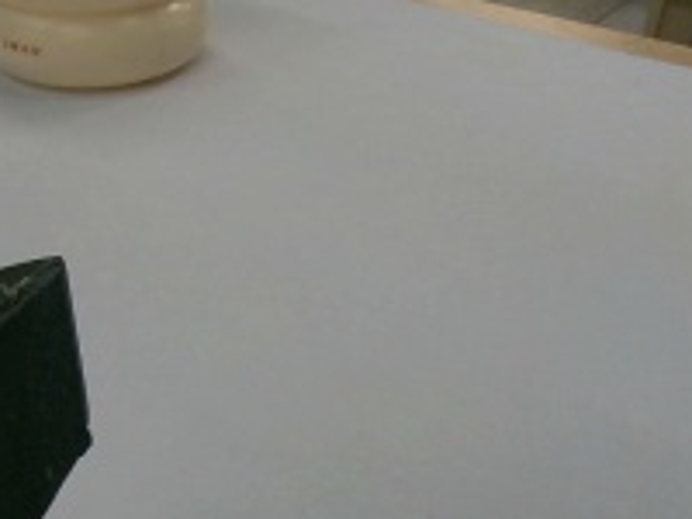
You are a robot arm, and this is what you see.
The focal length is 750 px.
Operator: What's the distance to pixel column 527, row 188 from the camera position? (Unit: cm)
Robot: Depth: 27.7 centimetres.
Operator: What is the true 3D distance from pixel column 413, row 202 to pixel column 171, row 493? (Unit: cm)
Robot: The distance is about 14.1 centimetres.
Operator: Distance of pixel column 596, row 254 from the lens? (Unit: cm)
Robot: Looks like 24.2 centimetres.
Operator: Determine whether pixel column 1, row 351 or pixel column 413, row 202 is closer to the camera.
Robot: Should be pixel column 1, row 351.
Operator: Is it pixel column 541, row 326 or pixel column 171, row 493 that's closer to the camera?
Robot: Pixel column 171, row 493, it seems.
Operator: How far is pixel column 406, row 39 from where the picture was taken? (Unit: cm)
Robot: It's 40.7 centimetres away.
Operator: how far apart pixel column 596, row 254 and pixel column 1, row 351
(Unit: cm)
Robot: Best guess: 20.3 centimetres.
